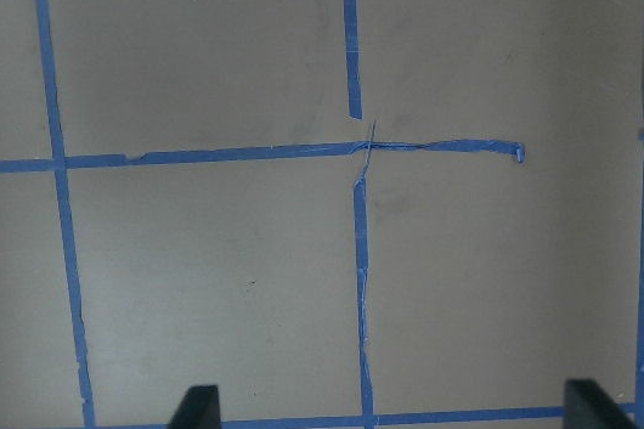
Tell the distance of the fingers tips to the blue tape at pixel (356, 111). 12.7 inches
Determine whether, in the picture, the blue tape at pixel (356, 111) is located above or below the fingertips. above
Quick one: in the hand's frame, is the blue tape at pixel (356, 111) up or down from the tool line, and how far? up 3.6 inches
